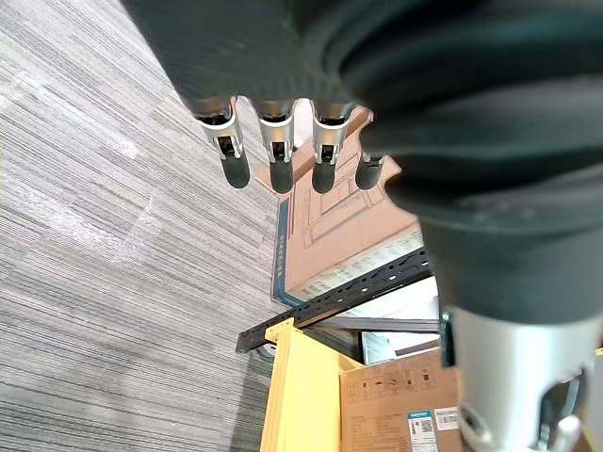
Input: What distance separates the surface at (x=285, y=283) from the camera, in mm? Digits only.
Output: 863
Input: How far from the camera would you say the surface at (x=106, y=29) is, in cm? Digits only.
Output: 94.1
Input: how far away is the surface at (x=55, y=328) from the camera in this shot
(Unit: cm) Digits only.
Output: 47.7
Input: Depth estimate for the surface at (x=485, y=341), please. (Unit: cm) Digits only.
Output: 6.1
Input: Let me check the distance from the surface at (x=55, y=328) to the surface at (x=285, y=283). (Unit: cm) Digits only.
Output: 52.2
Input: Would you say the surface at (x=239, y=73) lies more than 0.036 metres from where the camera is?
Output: Yes
